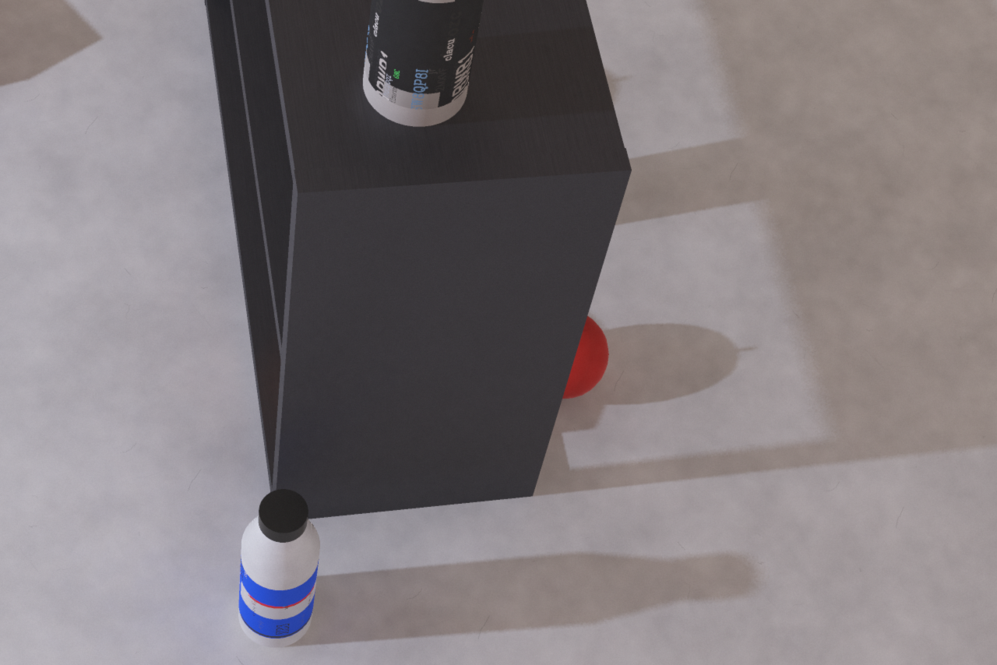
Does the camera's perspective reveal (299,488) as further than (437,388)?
Yes

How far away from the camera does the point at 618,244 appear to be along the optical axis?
1.541 meters

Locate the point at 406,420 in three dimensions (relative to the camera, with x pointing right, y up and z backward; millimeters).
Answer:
(-59, -56, -1286)

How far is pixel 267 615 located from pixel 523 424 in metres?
0.207

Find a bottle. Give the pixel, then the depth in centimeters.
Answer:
[278,571], 123.6 centimeters

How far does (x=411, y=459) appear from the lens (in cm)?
133.4

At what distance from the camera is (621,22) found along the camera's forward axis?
1.662 meters

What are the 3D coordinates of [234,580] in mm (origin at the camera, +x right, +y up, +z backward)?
(-178, -167, -1350)

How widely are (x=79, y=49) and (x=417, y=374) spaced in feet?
1.651

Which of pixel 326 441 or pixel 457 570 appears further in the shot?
pixel 457 570

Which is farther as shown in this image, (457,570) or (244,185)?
(244,185)

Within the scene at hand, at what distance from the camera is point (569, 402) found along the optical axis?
4.785ft

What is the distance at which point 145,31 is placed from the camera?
5.227 feet

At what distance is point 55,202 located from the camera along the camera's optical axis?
1.495 m

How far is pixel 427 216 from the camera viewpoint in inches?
43.13

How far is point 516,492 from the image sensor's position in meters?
1.403

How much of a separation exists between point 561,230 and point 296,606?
1.062 feet

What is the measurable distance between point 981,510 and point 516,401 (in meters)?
0.386
